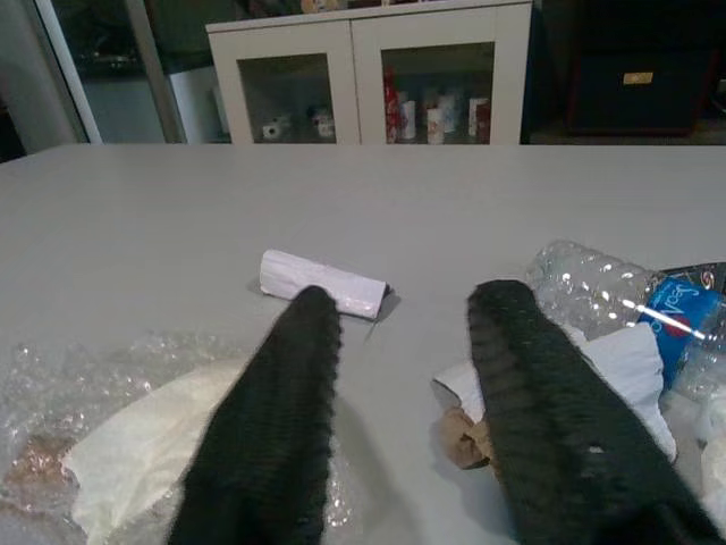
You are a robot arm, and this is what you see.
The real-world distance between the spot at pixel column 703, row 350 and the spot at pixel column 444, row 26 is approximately 88.5 cm.
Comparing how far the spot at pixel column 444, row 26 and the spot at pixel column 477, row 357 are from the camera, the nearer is the spot at pixel column 477, row 357.
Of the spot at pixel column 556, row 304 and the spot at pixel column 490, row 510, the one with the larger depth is the spot at pixel column 556, row 304.
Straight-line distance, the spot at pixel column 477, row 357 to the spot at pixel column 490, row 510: 12.7 cm.
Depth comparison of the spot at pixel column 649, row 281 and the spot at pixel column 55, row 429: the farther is the spot at pixel column 649, row 281.
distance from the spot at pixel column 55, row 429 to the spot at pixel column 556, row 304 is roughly 24.8 cm
